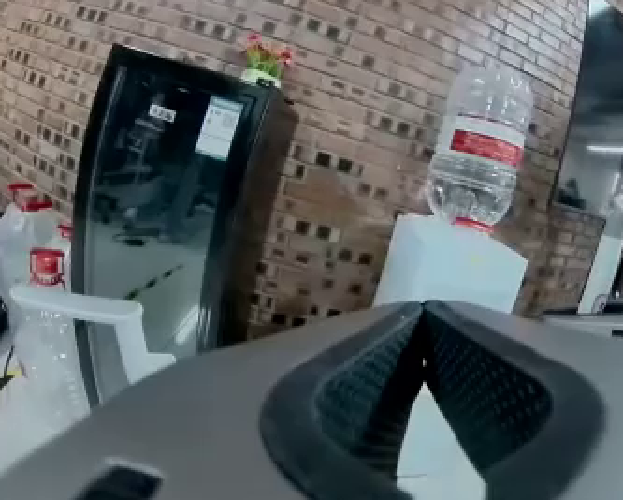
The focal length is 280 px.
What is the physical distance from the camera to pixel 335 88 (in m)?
0.862

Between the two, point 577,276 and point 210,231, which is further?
point 577,276

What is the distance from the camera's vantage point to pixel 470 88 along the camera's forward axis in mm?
557

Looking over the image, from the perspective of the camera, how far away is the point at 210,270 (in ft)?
2.071

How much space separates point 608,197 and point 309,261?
3.427 ft

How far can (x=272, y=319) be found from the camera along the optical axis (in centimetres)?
117.4

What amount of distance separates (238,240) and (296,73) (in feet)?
1.951

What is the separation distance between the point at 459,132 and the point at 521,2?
84.7cm

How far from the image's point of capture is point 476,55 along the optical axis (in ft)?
2.480

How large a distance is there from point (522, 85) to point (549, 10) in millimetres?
755

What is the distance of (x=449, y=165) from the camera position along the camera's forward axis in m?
0.629

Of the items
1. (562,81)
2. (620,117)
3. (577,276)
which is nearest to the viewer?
(620,117)

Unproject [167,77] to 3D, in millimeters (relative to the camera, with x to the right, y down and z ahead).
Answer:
(-315, -310, 519)

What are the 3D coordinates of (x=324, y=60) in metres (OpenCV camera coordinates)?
(0.003, -0.620, 0.833)

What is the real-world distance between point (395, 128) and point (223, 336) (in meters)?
0.800

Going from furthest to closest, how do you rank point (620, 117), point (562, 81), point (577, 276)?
point (577, 276), point (562, 81), point (620, 117)

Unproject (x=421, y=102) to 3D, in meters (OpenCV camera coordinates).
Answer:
(0.364, -0.512, 0.846)

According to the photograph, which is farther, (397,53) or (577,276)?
(577,276)

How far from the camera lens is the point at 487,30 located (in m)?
0.712

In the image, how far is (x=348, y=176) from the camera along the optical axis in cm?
96.2

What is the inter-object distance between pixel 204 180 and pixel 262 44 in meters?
0.513

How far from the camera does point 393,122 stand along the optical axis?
88.2 centimetres
